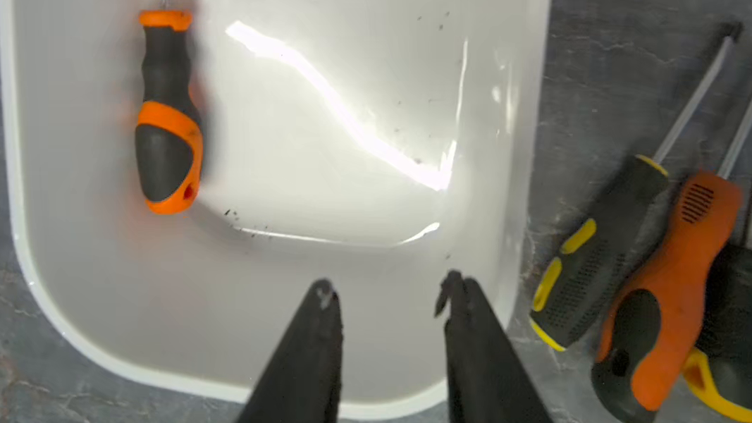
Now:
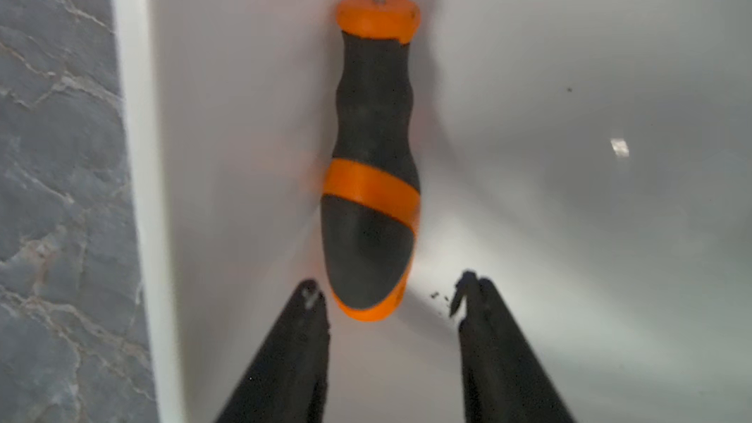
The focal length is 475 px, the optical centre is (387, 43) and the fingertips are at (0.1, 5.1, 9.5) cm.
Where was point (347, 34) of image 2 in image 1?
[145, 27]
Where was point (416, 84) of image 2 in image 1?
[192, 58]
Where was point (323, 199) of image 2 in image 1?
[136, 134]
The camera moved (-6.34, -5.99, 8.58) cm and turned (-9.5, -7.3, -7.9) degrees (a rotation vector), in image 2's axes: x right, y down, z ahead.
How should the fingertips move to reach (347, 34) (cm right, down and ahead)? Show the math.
Same point in image 1: (145, 27)
Lens distortion: small
With the camera's turn undone = (145, 27) rotated by (9.5, 7.3, 7.9) degrees = (222, -78)
Shift in x = 222 - 347 = -125 px
Pixels from centre = 222 - 387 = -165 px
Depth = (focal length * move right - pixels from centre * move ahead) / shift = (475 * (-6.34) - (-165) * 8.58) / (-125) = (-3011.5 - (-1415.7)) / (-125) = -1595.8 / (-125) = 12.8 cm
Right of the camera = (x - centre x) * depth / focal length = (347 - 387) * 12.8 / 475 = -1.1 cm
Down from the camera = (y - centre y) * depth / focal length = (34 - 43) * 12.8 / 475 = -0.2 cm
From the fingertips = (right, down, depth) - fingertips = (-1.1, -0.2, 12.8) - (0.1, 5.1, 9.5) = (-1.2, -5.3, 3.3) cm
Between the fingers? no
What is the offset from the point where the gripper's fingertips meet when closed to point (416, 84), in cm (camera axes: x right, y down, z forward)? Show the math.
Same point in image 1: (192, 58)
Lens distortion: small
With the camera's turn undone = (192, 58) rotated by (9.5, 7.3, 7.9) degrees = (263, -42)
Shift in x = 263 - 416 = -153 px
Pixels from centre = 263 - 387 = -124 px
Depth = (focal length * move right - pixels from centre * move ahead) / shift = (475 * (-6.34) - (-124) * 8.58) / (-153) = (-3011.5 - (-1063.92)) / (-153) = -1947.58 / (-153) = 12.7 cm
Right of the camera = (x - centre x) * depth / focal length = (416 - 387) * 12.7 / 475 = 0.8 cm
Down from the camera = (y - centre y) * depth / focal length = (84 - 43) * 12.7 / 475 = 1.1 cm
From the fingertips = (right, down, depth) - fingertips = (0.8, 1.1, 12.7) - (0.1, 5.1, 9.5) = (0.7, -4.0, 3.2) cm
Between the fingers? no
